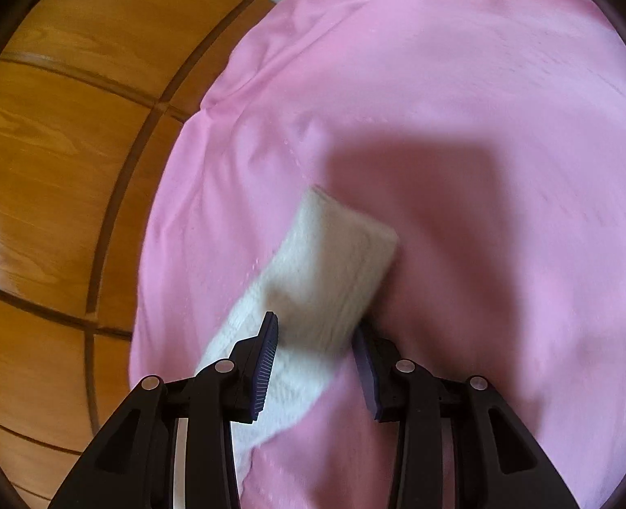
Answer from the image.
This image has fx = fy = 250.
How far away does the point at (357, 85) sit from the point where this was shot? 5.9 in
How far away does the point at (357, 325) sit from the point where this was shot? 4.3 in
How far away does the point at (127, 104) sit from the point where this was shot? 10.1 in
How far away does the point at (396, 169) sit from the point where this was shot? 4.6 in
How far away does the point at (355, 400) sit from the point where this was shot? 4.0 in
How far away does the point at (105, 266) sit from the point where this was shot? 11.5 in
